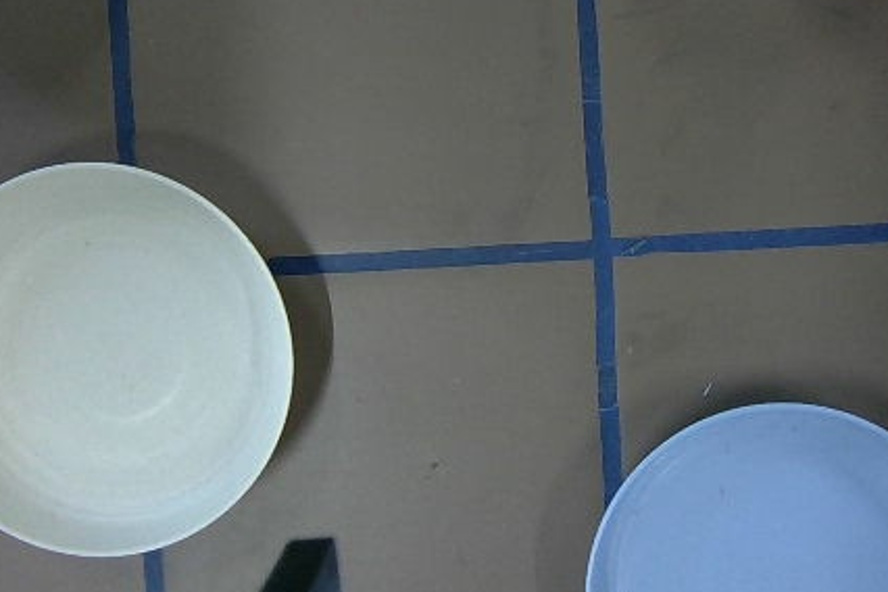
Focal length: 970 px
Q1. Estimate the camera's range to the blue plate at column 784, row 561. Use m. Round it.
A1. About 0.51 m

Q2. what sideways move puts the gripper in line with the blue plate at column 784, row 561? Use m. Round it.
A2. Right by 0.11 m

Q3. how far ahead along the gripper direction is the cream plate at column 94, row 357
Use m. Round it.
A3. About 0.34 m

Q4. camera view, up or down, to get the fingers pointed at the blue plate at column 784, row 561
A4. Down

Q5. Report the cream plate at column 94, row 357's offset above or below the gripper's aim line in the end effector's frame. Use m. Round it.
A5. Down by 0.06 m

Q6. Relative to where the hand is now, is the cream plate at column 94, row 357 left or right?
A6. Left

